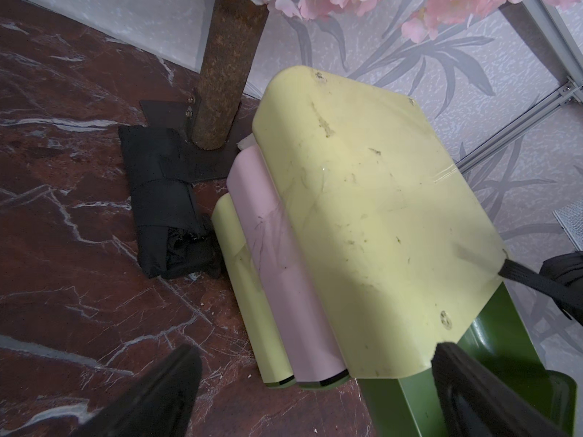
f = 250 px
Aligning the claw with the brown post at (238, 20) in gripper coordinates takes 8 centimetres to the left and 14 centimetres up.
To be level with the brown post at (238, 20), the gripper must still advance 23 centimetres.
